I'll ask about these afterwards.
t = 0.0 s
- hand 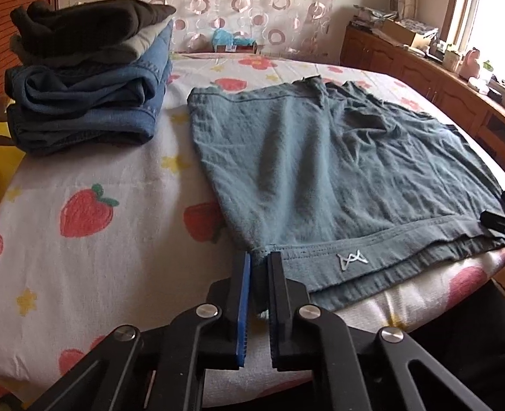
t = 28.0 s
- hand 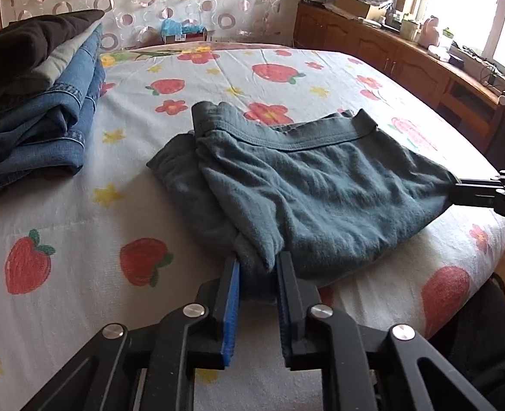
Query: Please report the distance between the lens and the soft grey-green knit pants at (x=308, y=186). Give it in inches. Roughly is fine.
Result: 7
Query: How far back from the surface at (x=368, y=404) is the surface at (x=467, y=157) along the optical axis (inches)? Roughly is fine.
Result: 10
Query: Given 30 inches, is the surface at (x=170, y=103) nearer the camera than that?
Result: Yes.
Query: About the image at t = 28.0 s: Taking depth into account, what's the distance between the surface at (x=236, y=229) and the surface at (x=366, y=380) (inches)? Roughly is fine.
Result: 4
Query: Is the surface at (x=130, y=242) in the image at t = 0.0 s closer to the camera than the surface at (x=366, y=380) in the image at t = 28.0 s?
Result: No.
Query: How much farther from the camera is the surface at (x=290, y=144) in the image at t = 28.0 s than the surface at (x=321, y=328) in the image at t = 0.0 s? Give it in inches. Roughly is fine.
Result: 5
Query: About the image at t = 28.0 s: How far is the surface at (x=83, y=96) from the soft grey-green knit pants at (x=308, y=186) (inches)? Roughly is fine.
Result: 8
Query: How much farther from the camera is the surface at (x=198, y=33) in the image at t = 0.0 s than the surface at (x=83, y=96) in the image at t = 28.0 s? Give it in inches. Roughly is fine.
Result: 62
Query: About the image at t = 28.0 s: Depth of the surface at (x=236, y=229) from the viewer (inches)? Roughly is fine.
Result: 5
